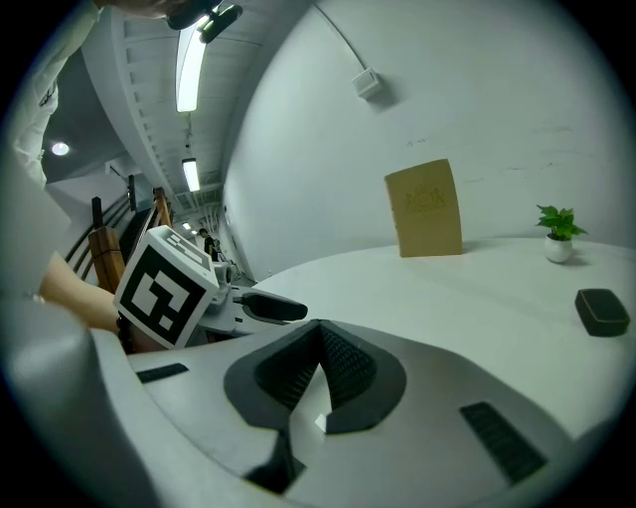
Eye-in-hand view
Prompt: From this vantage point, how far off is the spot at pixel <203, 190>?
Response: Roughly 2.71 meters.

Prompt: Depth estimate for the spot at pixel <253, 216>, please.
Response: Depth: 1.70 meters.

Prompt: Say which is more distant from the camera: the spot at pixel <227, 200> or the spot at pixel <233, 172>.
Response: The spot at pixel <227, 200> is further away.

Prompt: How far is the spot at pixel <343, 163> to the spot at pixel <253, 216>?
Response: ~1.44 meters

